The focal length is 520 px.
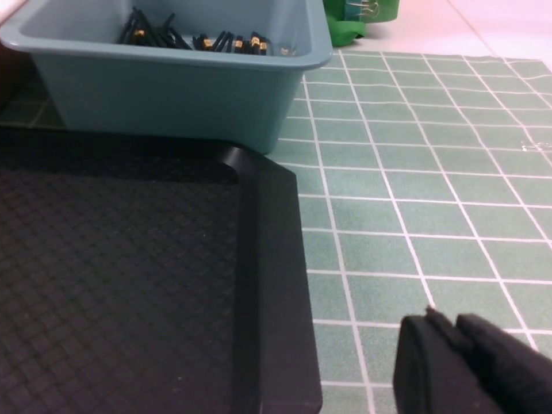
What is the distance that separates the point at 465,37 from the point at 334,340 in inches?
17.27

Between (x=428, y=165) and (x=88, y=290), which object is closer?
(x=88, y=290)

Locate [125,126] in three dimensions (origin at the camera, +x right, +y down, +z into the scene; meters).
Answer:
(-0.105, -0.056, 0.361)

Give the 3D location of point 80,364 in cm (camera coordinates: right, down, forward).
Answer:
(-8.5, 6.9, 22.4)

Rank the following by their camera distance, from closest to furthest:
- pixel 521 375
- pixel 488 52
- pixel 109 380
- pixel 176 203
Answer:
pixel 521 375, pixel 109 380, pixel 176 203, pixel 488 52

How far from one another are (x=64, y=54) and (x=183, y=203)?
11.3 cm

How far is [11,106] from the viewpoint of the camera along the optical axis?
40.7 centimetres

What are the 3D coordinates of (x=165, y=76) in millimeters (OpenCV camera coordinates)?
(-69, -82, 325)

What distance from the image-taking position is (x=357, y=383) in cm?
23.7

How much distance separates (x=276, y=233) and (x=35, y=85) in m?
0.29

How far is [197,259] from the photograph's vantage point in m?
0.28

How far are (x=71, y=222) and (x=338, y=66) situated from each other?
0.31m

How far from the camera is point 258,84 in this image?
0.33m

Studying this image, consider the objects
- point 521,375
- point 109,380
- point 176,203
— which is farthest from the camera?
point 176,203

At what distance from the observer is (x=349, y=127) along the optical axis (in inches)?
16.53

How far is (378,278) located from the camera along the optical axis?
28.9 cm

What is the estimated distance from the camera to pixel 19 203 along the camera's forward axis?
12.19 inches

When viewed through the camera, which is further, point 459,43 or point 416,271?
point 459,43

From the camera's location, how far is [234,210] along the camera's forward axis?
31.4cm

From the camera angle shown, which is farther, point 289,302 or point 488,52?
point 488,52

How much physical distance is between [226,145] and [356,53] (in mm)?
250

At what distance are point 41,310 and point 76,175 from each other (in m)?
0.11

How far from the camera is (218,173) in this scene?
342 millimetres
